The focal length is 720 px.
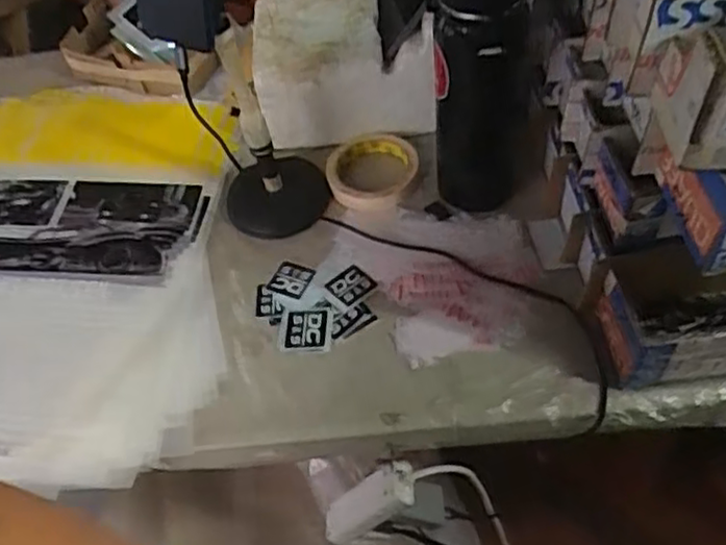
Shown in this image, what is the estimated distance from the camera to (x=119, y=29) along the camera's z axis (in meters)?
0.90

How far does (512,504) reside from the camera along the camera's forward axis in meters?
1.47

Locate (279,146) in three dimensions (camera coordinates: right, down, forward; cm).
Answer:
(-9.6, -14.5, 82.8)

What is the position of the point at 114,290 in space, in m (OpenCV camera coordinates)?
(-0.248, 0.018, 0.717)

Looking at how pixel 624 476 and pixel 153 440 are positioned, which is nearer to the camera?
pixel 153 440

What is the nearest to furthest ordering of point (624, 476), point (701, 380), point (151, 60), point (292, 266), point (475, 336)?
point (701, 380)
point (475, 336)
point (292, 266)
point (151, 60)
point (624, 476)

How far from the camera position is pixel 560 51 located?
25.63 inches

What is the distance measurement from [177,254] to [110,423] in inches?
7.67

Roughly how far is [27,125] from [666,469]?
1.26 m

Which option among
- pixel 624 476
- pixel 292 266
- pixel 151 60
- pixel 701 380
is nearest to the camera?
pixel 701 380

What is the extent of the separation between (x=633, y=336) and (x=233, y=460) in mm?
346

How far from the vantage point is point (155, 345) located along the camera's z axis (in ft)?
2.22

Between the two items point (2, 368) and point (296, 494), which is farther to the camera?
point (296, 494)

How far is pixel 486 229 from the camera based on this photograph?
0.72m

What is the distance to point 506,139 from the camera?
73.1 cm

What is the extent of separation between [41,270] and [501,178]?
489 mm

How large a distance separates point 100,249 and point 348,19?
0.37 metres

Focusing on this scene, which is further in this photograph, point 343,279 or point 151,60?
point 151,60

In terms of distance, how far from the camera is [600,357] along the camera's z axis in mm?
613

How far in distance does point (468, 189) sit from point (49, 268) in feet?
1.46

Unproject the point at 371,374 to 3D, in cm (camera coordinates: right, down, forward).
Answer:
(0.7, 9.0, 63.7)

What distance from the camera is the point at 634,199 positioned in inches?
21.09

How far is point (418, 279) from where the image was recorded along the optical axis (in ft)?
2.28
